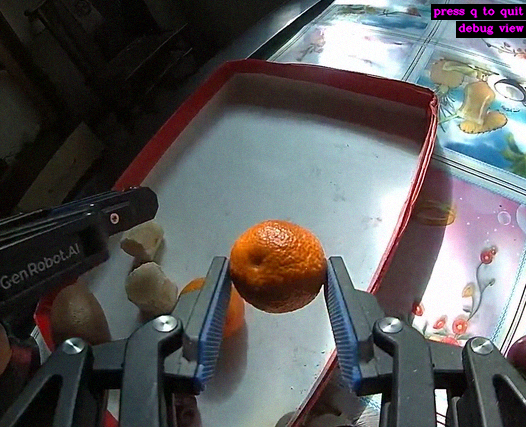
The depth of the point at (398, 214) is 0.176m.
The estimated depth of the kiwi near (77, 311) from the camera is 0.173m.
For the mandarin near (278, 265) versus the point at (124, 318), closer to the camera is the mandarin near (278, 265).
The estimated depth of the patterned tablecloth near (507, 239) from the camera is 0.144m.
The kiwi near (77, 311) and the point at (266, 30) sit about 0.361m from each other.
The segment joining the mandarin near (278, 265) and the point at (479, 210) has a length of 0.139m.
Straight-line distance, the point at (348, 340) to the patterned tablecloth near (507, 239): 0.142m.
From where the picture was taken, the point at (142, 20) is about 1.352m away.
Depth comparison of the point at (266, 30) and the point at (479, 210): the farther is the point at (266, 30).
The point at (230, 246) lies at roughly 0.204m from the camera.
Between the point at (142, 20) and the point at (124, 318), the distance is 1.688m.
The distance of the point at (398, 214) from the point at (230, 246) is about 0.108m.
